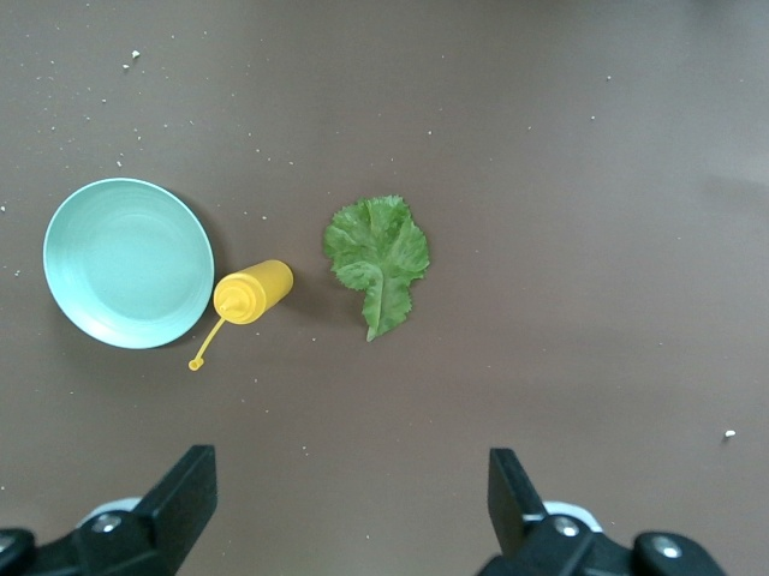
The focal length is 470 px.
1. Consider the lettuce leaf seen at (375, 245). Is the yellow squeeze bottle seen at (246, 293) to its right or its left in the image?
(A) left
(B) right
A
2. Is 20 cm of forward travel too little to carry the fingertips to the point where they line up with the yellow squeeze bottle seen at (246, 293)?
(A) No
(B) Yes
B
